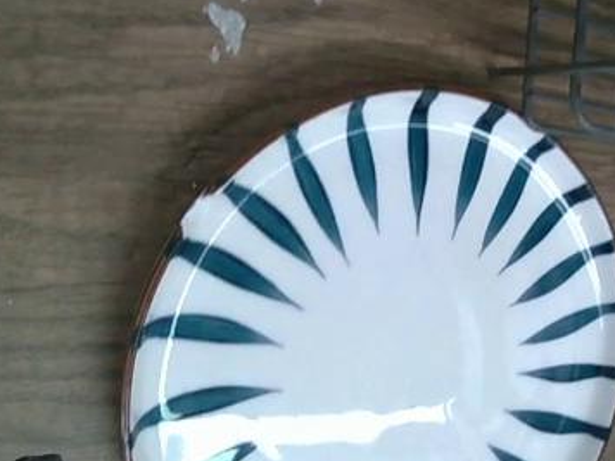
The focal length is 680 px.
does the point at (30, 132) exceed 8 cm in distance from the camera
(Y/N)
Y
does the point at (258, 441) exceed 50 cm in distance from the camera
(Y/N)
N
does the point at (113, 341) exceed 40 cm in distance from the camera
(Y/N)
N
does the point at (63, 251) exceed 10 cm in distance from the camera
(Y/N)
Y
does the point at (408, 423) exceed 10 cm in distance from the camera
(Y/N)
Y
